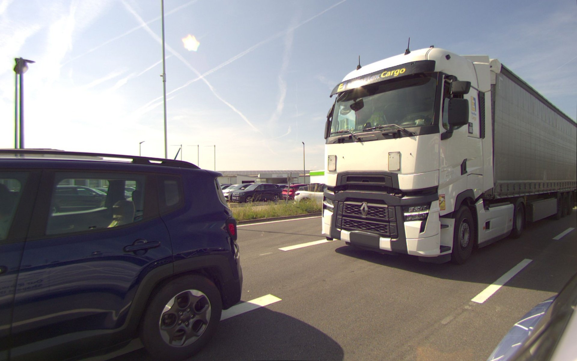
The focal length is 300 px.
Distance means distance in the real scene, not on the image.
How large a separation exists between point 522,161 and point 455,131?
13.5 ft

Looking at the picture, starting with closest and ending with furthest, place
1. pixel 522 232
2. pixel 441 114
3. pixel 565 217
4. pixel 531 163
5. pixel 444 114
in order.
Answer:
pixel 441 114 < pixel 444 114 < pixel 522 232 < pixel 531 163 < pixel 565 217

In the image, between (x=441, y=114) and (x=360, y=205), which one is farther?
(x=360, y=205)

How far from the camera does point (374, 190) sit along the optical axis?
531 cm

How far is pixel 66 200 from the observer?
7.00ft

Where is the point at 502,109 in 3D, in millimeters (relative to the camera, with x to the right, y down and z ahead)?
(4808, -1422, 6579)

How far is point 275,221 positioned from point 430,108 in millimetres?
6496

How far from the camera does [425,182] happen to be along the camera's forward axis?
4.68 meters

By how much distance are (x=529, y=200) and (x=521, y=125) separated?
353 cm

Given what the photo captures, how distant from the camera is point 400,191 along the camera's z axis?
5120 millimetres

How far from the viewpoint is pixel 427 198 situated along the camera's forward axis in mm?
4650

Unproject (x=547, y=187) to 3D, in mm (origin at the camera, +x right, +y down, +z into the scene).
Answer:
(8196, 326, 9305)

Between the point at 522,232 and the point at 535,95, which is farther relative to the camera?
the point at 535,95

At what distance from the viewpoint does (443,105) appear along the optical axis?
561 cm

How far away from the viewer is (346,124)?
24.3 ft

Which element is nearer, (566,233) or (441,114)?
(441,114)

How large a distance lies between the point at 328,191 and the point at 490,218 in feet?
11.1

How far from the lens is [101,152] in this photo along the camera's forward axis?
2.27 m

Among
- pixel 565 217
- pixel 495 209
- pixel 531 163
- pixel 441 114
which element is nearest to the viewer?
pixel 441 114

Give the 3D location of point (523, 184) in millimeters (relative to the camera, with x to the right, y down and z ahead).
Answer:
(5973, 190, 7470)

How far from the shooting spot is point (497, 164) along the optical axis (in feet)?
21.0

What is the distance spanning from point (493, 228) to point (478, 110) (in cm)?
239

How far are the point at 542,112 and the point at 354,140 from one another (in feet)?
24.0
